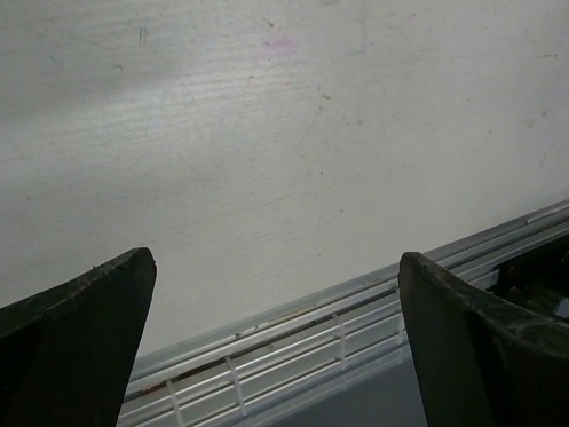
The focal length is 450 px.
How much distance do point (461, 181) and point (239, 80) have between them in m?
0.22

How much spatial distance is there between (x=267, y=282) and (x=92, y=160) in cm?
14.9

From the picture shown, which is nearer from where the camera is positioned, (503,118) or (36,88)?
(36,88)

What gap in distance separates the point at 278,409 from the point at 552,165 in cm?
34.2

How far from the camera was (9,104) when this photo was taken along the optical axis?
202 mm

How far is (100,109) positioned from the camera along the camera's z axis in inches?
8.65

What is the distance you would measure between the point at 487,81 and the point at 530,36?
4.6cm

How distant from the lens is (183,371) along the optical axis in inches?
13.40

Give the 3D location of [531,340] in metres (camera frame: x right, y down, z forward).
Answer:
(0.041, 0.021, 0.074)

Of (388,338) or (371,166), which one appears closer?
(371,166)

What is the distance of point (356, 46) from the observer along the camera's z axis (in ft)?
0.87

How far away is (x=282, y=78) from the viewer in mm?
255

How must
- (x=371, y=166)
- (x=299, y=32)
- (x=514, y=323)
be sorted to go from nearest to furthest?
(x=514, y=323), (x=299, y=32), (x=371, y=166)

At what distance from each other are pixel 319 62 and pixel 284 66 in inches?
0.91

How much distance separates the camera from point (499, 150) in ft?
1.22

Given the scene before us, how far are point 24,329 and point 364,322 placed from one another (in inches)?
13.99

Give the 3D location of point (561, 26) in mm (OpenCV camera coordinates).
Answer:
(212, -142, 336)

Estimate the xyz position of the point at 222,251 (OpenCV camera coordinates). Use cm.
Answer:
(-4.0, 2.5, 29.4)

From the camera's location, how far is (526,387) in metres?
0.07

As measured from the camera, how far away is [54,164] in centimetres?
22.3

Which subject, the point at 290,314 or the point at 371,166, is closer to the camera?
the point at 371,166

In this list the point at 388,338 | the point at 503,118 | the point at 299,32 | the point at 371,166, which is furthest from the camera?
the point at 388,338

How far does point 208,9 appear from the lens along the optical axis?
220mm
